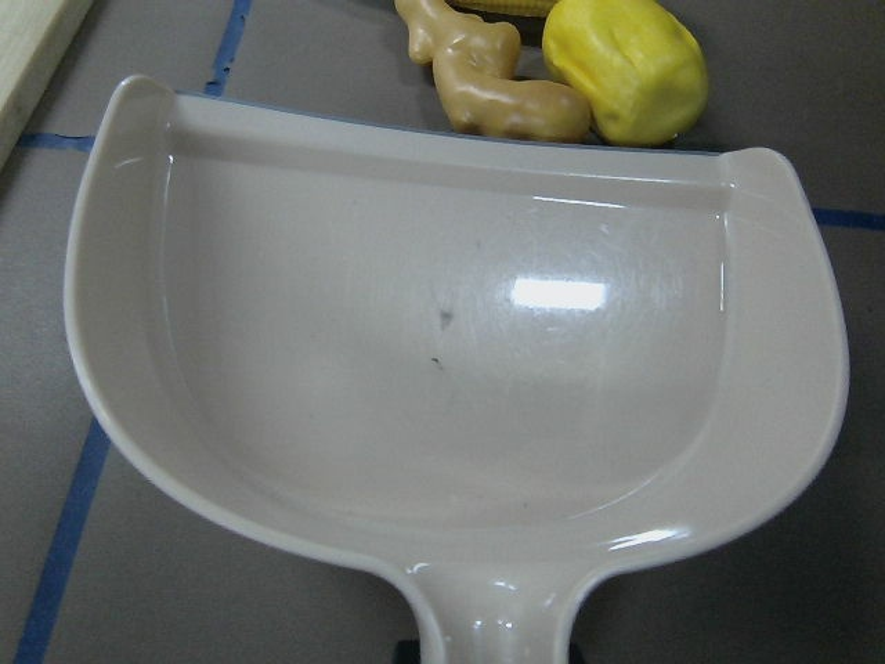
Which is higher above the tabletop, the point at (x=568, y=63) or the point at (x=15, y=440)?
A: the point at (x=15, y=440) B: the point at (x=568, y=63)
B
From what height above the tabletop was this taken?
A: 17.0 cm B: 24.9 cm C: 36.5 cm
B
